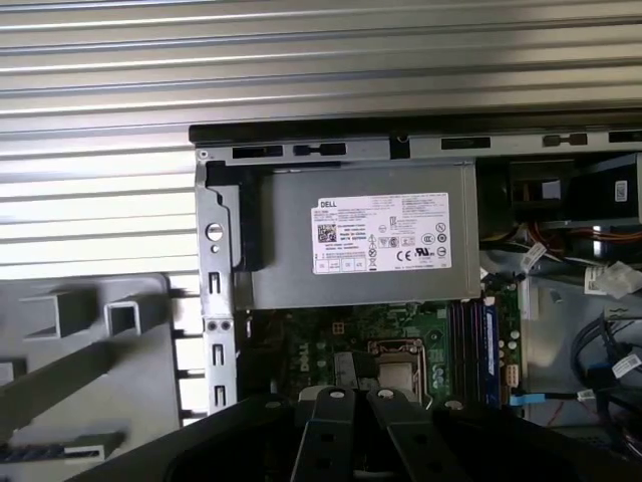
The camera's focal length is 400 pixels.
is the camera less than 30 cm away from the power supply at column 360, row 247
Yes

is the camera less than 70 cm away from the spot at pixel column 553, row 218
Yes

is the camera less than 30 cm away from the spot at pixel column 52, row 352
No

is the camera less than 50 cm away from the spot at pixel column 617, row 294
Yes

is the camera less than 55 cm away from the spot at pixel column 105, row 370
Yes

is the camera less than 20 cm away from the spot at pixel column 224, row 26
No

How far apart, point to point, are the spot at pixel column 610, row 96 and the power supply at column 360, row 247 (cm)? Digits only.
32.7

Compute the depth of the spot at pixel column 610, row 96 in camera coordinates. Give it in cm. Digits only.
37.3

